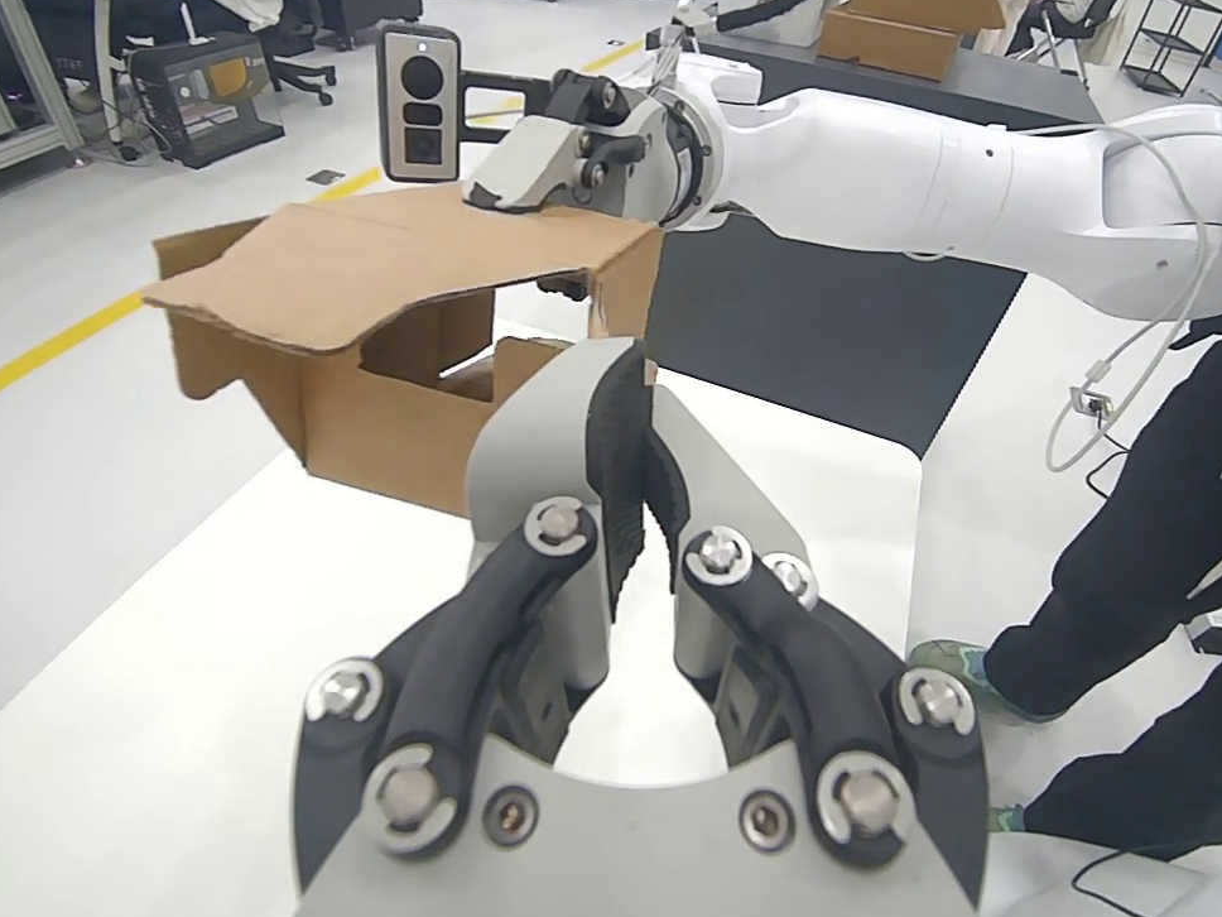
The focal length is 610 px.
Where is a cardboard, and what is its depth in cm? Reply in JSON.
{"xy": [352, 312], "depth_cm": 12.4}
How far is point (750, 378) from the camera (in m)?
1.358
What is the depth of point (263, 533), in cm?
52.3
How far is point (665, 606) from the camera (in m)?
0.499
